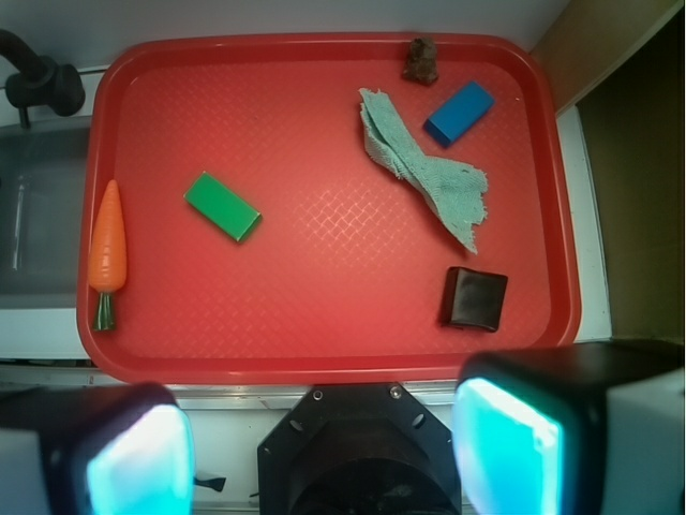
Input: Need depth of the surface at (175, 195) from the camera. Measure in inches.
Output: 11.9 inches.
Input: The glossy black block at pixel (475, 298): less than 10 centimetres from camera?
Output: No.
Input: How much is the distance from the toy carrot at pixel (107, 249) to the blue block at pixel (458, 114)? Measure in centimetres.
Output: 31.8 centimetres.
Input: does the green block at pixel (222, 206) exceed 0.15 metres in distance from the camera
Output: Yes.
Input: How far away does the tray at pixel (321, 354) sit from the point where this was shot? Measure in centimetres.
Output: 28.8 centimetres.
